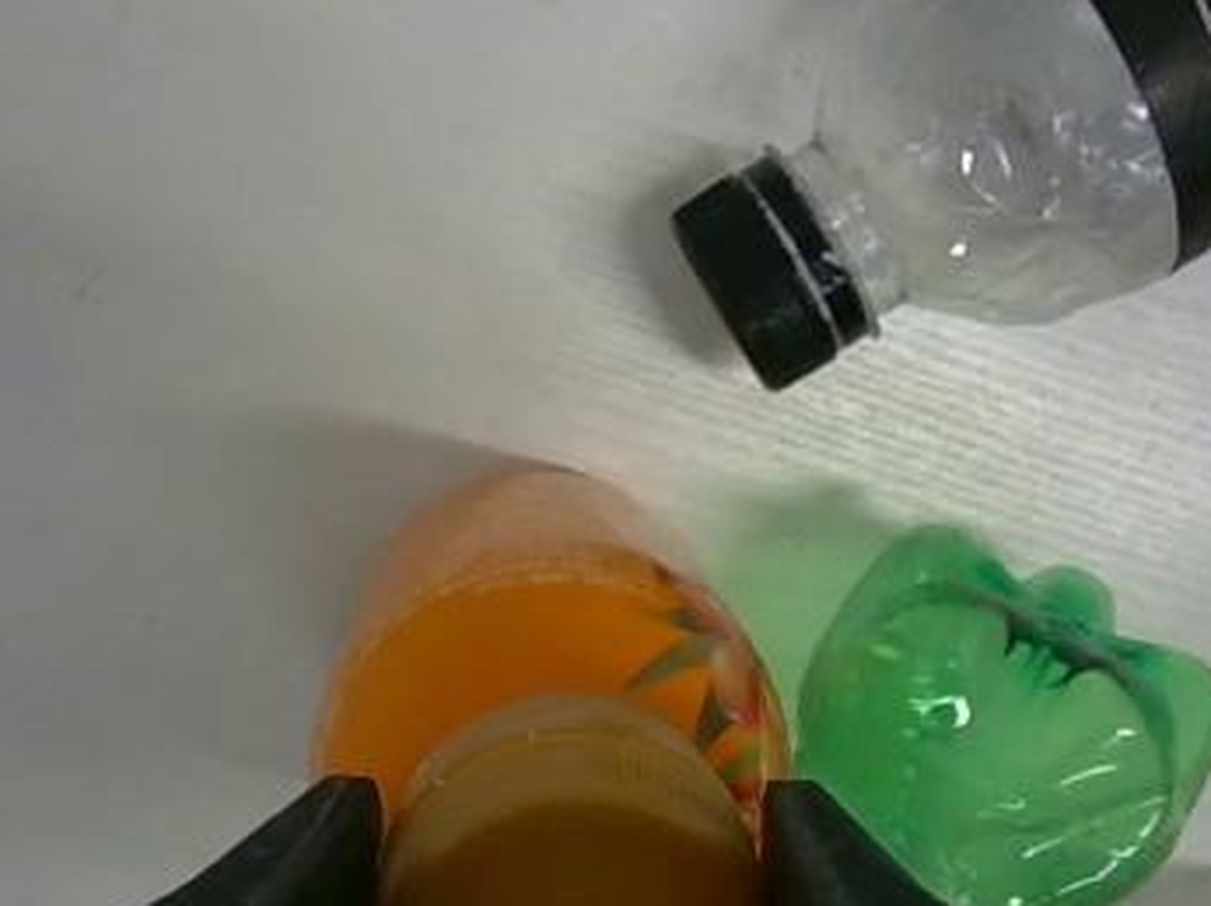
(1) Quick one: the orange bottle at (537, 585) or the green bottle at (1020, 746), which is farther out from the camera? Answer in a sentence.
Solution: In this photo, of the green bottle at (1020, 746) and the orange bottle at (537, 585), the more distant one is the green bottle.
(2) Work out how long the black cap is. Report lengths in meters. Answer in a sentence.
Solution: The overall length of the black cap works out to 0.029 m.
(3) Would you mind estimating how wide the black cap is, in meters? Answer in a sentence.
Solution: Side to side, the width of the black cap is about 0.018 m.
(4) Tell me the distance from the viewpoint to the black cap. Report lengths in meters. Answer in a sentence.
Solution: From where the picture was taken, the black cap is about 0.191 m away.
